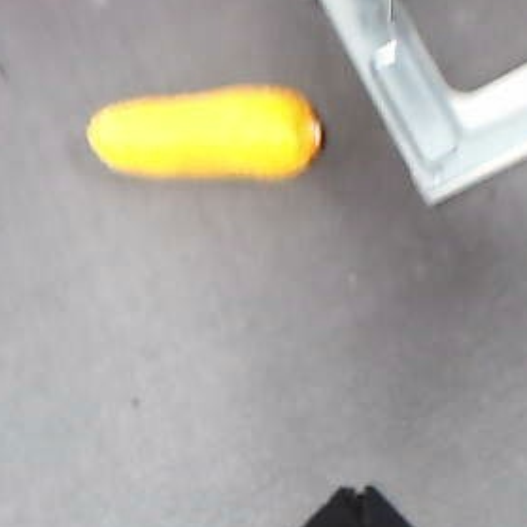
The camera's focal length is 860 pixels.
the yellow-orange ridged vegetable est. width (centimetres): 4.6
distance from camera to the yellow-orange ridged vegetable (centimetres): 45.4
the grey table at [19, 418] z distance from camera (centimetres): 47.8
